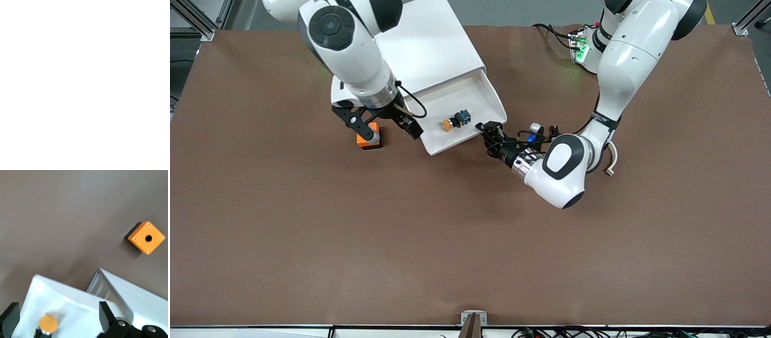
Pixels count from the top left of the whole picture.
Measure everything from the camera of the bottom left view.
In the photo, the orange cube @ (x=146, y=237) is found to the right of the gripper.
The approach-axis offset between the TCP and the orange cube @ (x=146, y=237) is 26.4 cm.
